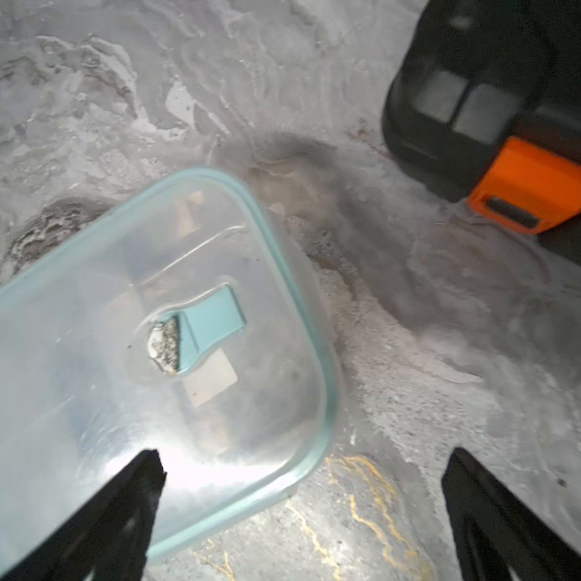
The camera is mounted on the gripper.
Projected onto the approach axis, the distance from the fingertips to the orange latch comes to 7.0 cm.
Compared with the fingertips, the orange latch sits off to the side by 9.0 cm right.
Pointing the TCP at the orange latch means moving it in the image up.
